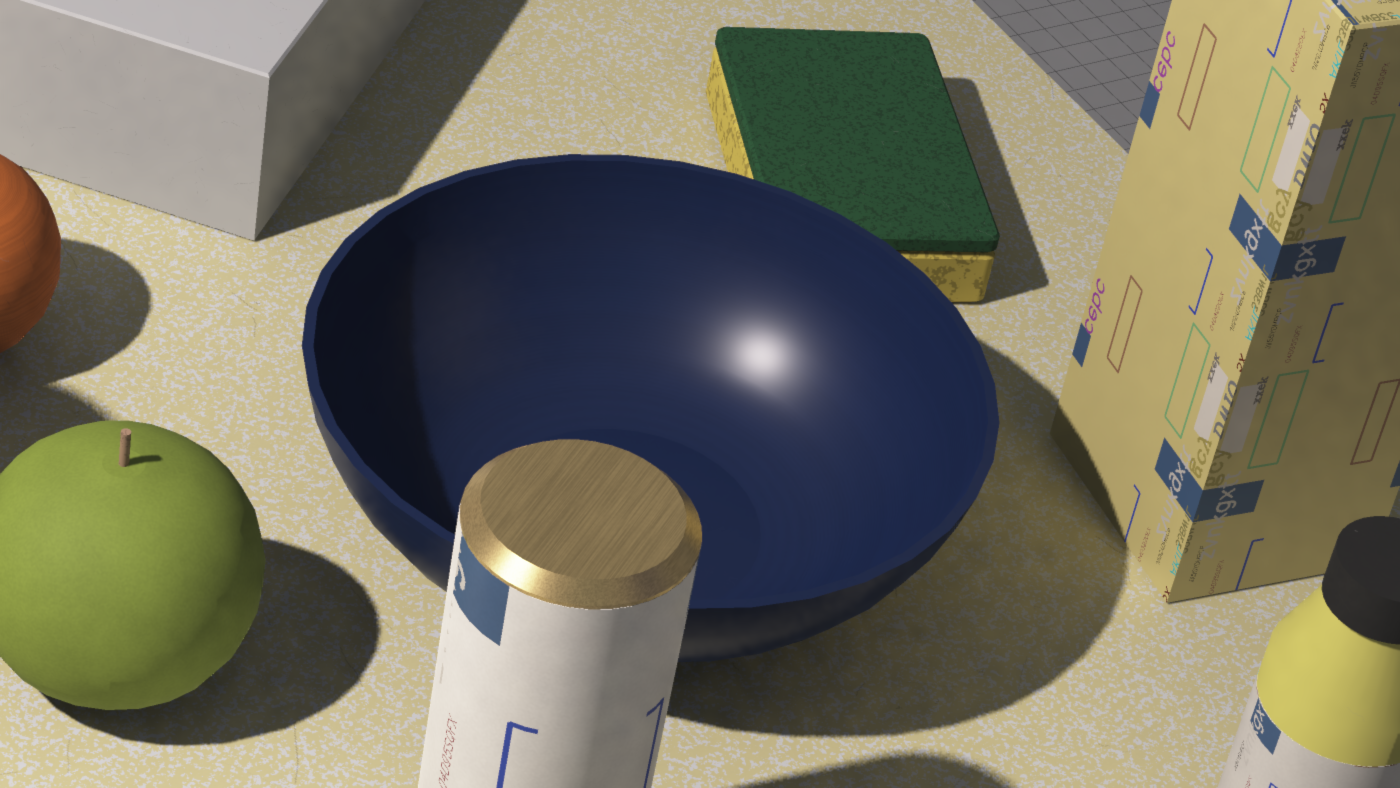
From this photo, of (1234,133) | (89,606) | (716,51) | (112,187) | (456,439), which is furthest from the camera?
(716,51)

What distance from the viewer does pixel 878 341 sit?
3.293 ft

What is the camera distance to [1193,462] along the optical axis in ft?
3.183

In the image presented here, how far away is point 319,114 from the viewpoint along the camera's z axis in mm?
1081

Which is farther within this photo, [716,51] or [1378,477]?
[716,51]

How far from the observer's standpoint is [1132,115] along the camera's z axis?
9.121 ft

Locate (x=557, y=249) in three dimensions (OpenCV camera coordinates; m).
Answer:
(-0.040, -0.040, 1.018)

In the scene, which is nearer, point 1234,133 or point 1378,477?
point 1234,133

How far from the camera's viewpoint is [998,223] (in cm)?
111.8

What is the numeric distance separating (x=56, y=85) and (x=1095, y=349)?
0.306 m

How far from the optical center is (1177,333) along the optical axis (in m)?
0.968

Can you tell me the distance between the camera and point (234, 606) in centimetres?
88.0

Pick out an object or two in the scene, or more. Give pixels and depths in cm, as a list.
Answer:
- sponge (858, 140): 109.6 cm

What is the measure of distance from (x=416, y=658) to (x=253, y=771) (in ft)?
0.195

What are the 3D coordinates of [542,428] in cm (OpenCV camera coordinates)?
(-4.4, 1.0, 100.4)

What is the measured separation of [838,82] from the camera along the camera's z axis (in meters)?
1.118

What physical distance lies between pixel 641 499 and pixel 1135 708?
22.1 centimetres

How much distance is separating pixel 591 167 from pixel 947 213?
121 mm
